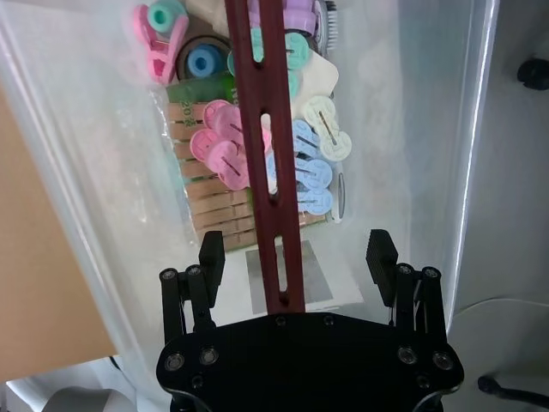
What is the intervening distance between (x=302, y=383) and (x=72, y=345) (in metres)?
0.428

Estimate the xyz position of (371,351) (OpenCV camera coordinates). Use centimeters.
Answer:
(3.3, 4.8, 11.1)

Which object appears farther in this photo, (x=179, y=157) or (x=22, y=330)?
(x=22, y=330)

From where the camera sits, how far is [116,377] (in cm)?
61.3

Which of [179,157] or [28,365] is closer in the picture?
[179,157]

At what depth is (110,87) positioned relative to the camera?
0.273 m

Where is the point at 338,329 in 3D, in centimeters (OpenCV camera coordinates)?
(2.3, 4.4, 11.9)

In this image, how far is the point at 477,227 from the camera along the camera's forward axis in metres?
1.000

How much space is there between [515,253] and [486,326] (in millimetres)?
310

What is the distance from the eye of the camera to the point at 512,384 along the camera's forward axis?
1.396 meters

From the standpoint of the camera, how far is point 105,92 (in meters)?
0.274

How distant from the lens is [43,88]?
0.894ft

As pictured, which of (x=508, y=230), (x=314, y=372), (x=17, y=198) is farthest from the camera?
(x=508, y=230)

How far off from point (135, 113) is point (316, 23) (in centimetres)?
16.1

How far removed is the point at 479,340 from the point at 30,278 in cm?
140.9

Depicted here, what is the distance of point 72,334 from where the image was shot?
0.411 metres

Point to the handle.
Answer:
(267, 130)

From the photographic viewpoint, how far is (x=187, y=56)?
250 millimetres
